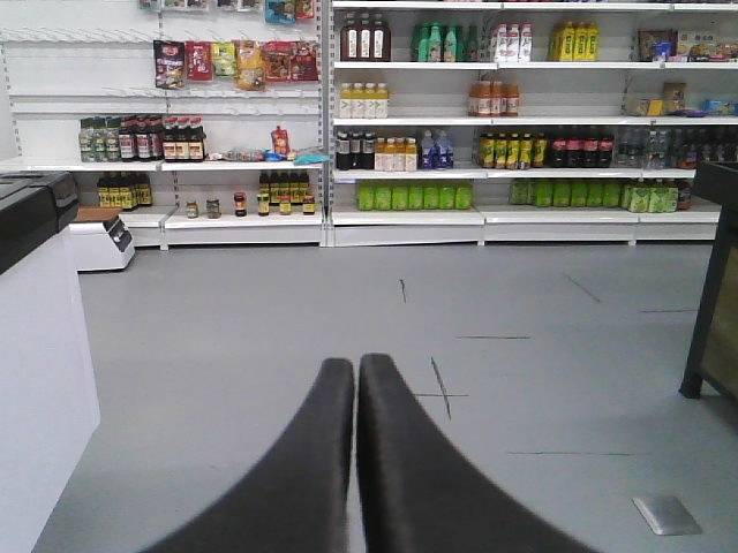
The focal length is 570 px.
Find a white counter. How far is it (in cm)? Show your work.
Location: (40, 380)
Edges: (50, 239), (50, 515)
Size in pixels = 515 - 239 = 276 px
Real size ≈ 43.9 cm
Depth = focal length × real size / size in pixels = 570 × 43.9 / 276 = 90.7 cm
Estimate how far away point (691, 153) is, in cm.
330.7
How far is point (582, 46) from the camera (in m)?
3.104
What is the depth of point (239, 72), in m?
3.241
